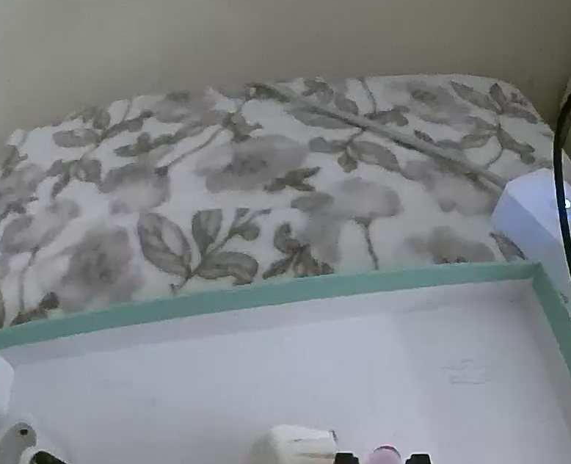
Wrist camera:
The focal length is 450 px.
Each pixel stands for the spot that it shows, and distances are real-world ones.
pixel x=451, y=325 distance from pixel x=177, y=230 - 6.4 inches
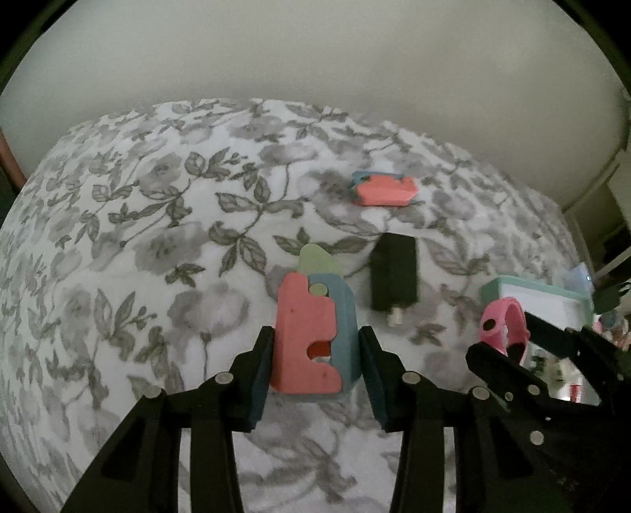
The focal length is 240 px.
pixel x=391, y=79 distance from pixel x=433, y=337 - 14.9 inches
